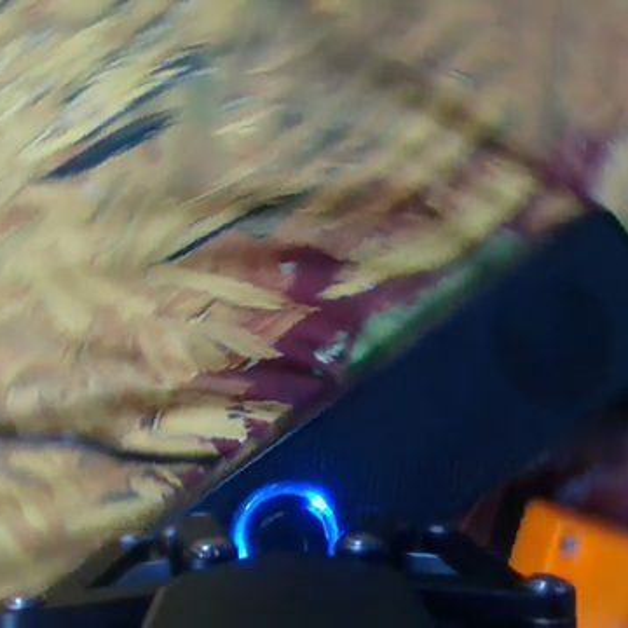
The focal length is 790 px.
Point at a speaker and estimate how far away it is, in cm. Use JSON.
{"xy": [560, 341], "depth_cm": 28.3}
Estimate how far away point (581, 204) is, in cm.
34.1
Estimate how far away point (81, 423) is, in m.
0.325
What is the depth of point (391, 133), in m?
0.336
